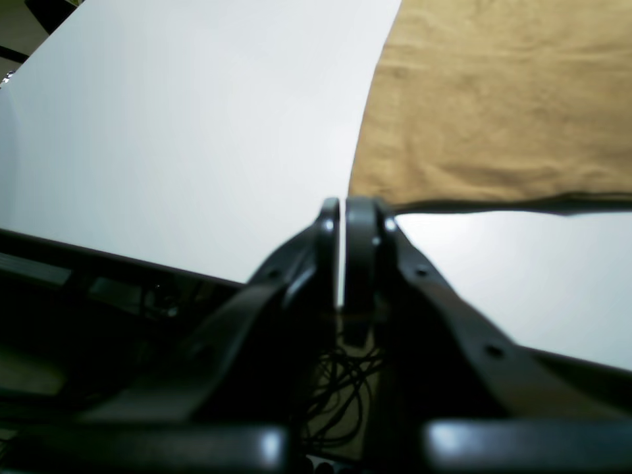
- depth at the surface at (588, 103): 18.4 cm.
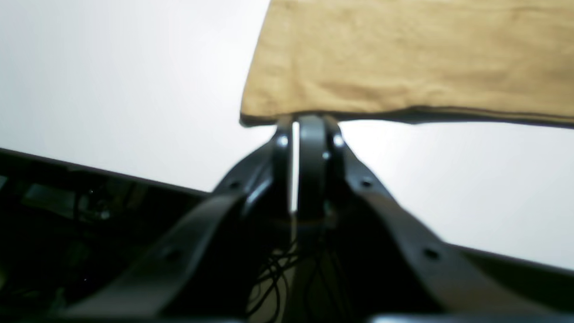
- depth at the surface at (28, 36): 25.8 cm.
